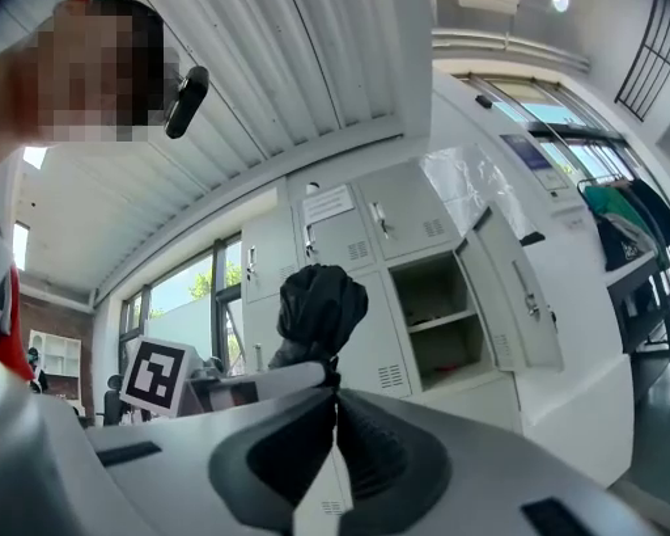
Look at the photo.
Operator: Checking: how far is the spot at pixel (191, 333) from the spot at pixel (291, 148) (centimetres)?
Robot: around 212.3cm
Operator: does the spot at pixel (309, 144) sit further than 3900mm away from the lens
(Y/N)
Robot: N
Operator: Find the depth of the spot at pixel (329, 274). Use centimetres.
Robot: around 21.3cm
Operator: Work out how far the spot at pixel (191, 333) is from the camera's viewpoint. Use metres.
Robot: around 1.780m
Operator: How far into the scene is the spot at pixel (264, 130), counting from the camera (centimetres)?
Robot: around 148.7cm
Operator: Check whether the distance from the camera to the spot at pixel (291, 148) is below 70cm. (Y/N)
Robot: N
